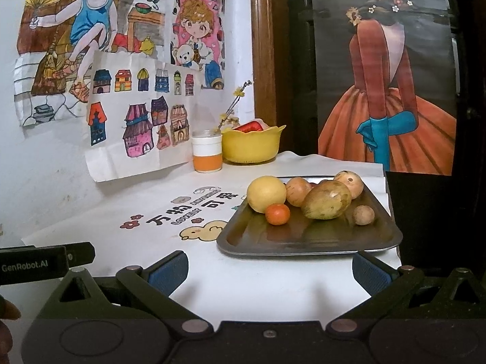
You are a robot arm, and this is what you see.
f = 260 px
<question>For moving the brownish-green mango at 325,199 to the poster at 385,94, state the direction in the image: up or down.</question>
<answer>up</answer>
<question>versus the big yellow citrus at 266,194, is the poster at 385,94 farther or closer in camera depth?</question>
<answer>farther</answer>
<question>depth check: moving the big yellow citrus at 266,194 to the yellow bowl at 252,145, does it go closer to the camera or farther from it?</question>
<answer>farther</answer>
